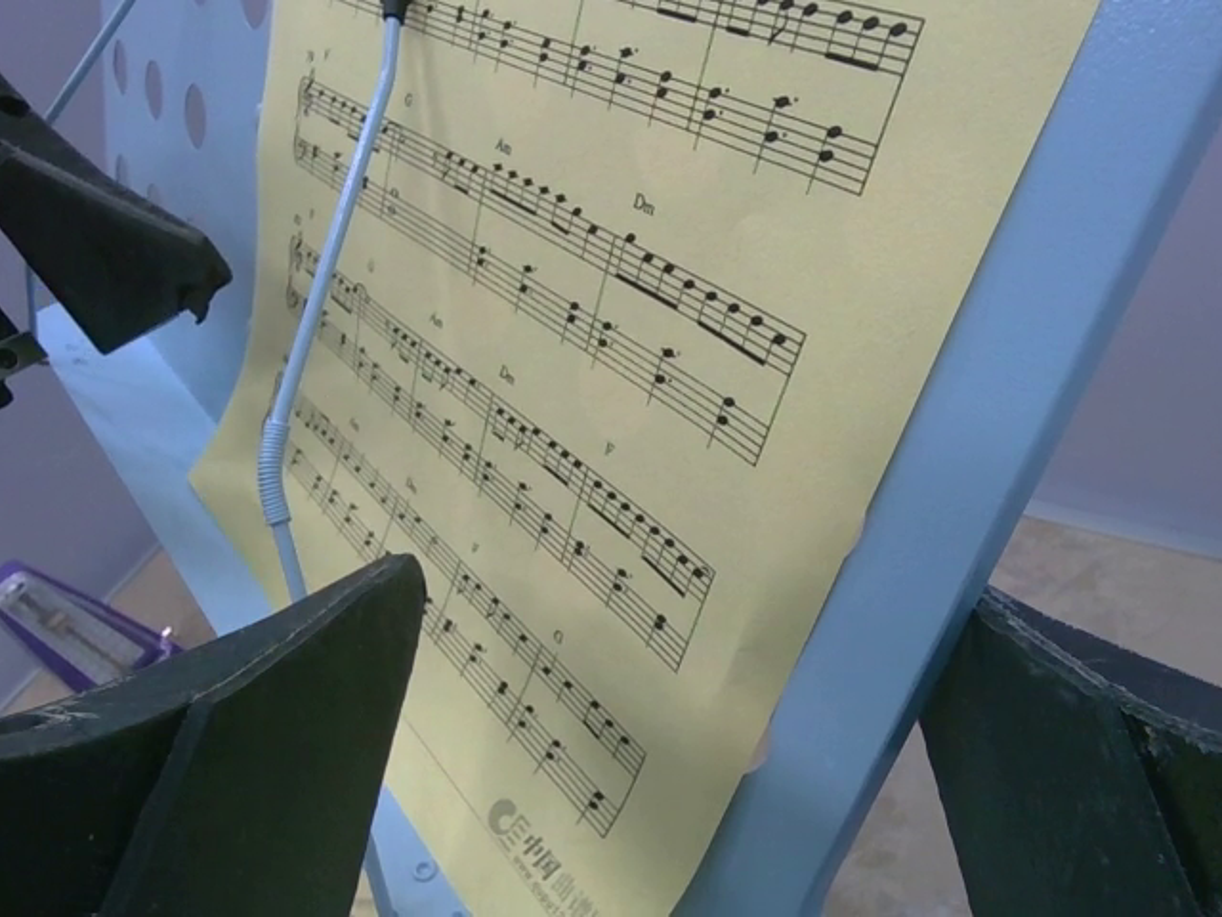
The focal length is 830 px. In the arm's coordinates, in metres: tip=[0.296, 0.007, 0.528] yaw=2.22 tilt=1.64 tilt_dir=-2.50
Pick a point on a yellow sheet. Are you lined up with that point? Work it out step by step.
Yellow sheet: at (688, 186)
Going straight down, the gripper lands at: (650, 616)
Error right in the image ≈ 0.018 m
Error up in the image ≈ 0.037 m
Image right, in the arm's axes = (cos(yaw), sin(yaw)) = (cos(2.22), sin(2.22)) = (-0.605, 0.797)
Image up, in the arm's axes = (-sin(yaw), cos(yaw)) = (-0.797, -0.605)
Move = error right · image right + error up · image up = 0.018 · (-0.605, 0.797) + 0.037 · (-0.797, -0.605) = (-0.040, -0.008) m
Goal = tip + move = (0.296, 0.007) + (-0.040, -0.008) = (0.256, -0.001) m
Distance to move = √((-0.040)² + (-0.008)²) = 0.041 m
Lined up (within 0.02 m)? 0.041 ≥ 0.02, so no
